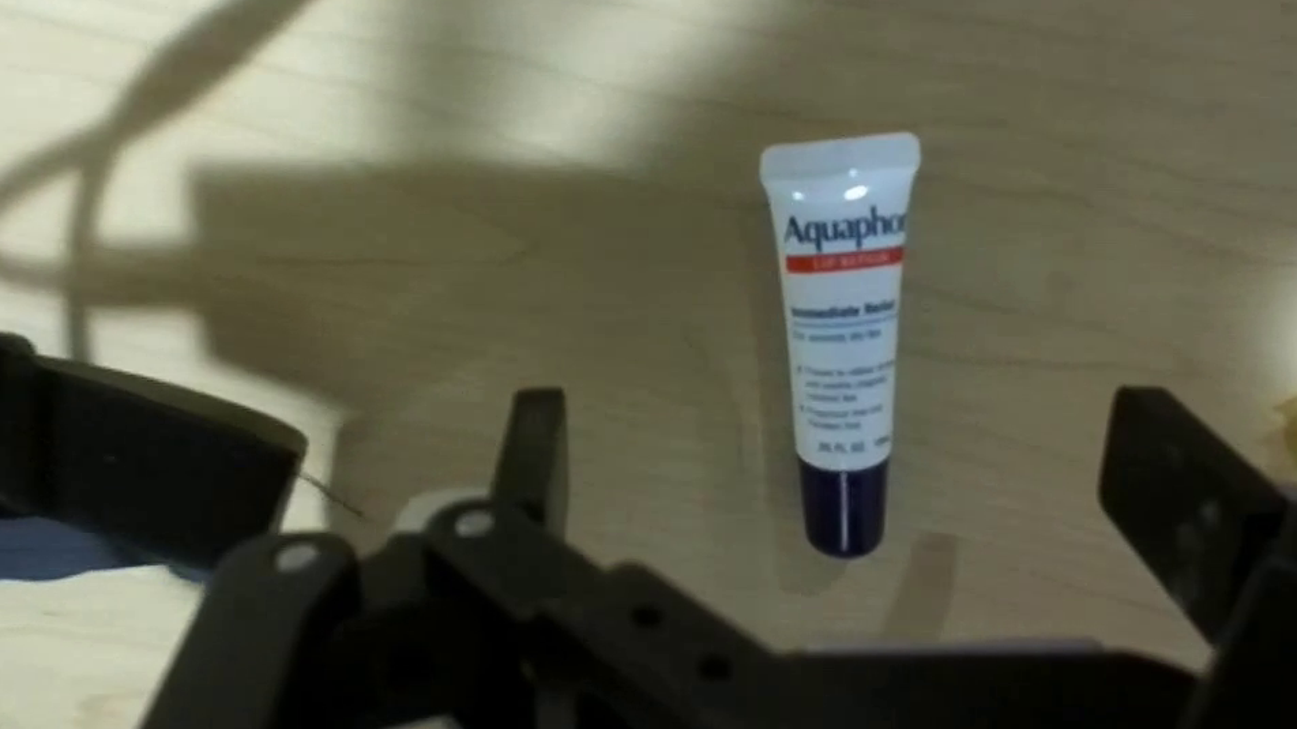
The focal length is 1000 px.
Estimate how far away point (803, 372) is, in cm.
19.2
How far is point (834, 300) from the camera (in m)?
0.186
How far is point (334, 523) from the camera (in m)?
0.226
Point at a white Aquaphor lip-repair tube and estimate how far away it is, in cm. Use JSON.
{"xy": [848, 327], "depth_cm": 18.7}
